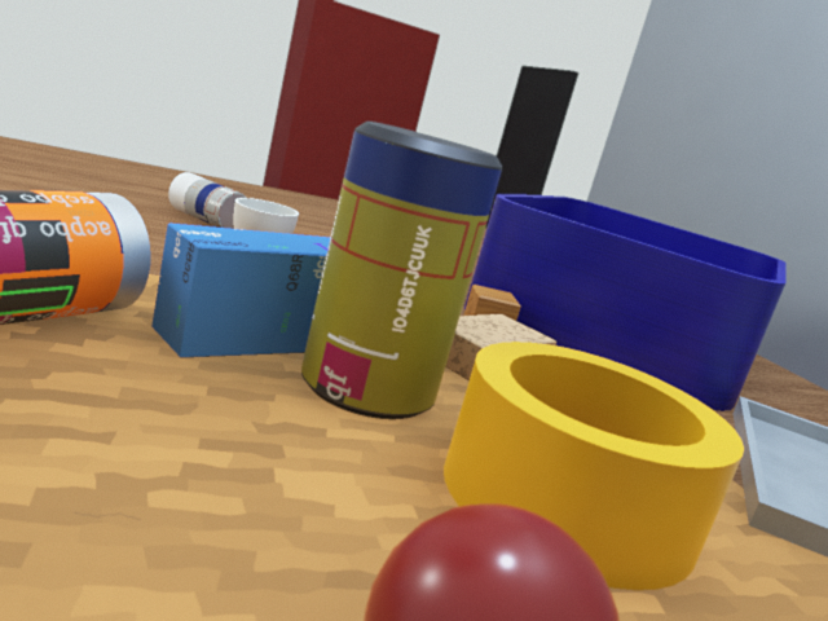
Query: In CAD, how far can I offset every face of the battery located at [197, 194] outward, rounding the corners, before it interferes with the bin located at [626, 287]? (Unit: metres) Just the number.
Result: 0.197
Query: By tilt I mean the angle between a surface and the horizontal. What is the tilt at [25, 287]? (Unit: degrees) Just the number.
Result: 83
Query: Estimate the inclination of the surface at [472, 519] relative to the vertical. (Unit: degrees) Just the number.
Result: 67
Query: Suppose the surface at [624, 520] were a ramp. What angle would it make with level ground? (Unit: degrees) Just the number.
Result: 90
